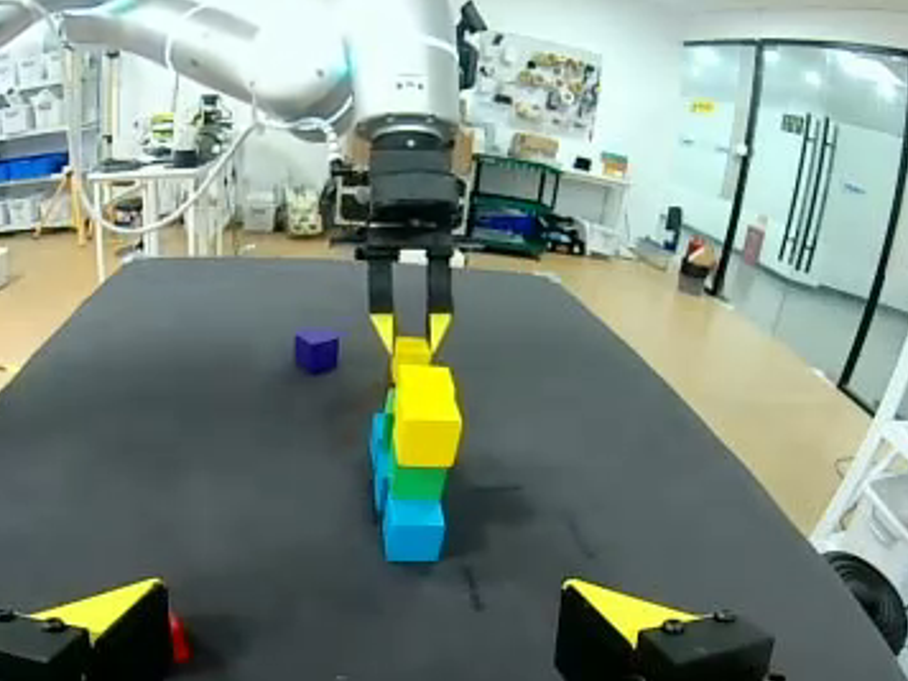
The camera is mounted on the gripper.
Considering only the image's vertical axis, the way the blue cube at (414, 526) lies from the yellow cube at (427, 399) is down.
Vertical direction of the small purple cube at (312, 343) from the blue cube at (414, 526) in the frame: up
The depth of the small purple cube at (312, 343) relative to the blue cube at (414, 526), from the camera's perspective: farther.
